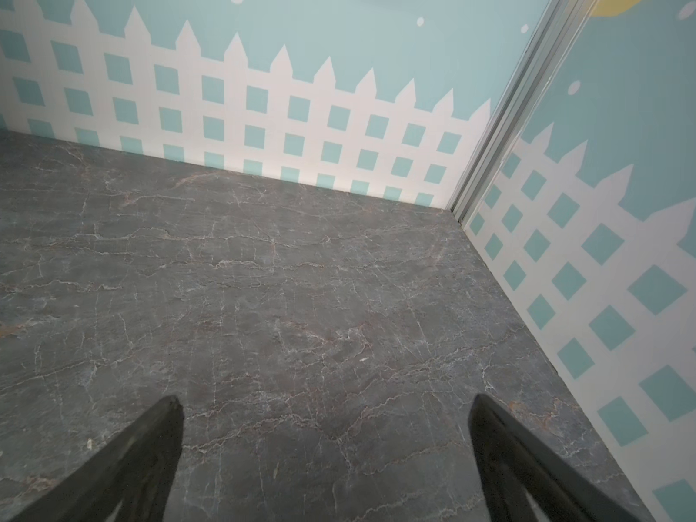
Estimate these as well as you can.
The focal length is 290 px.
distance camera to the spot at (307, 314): 267 millimetres
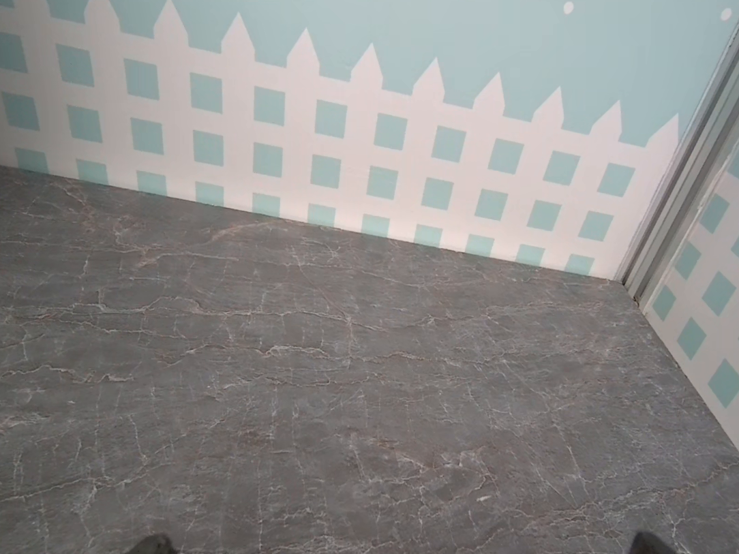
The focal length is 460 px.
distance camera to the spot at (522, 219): 499 millimetres
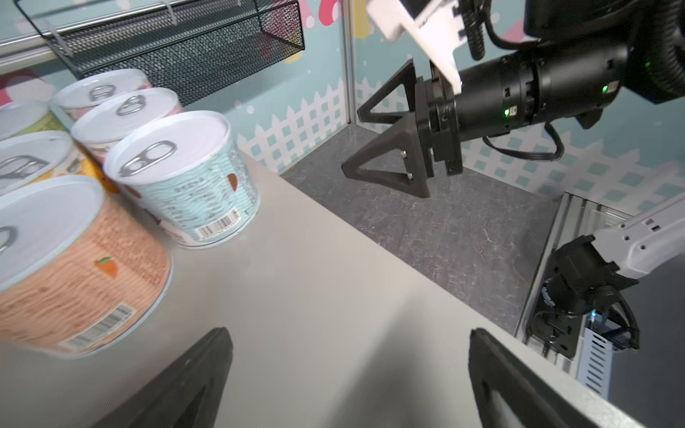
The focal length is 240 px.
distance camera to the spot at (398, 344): 127 millimetres
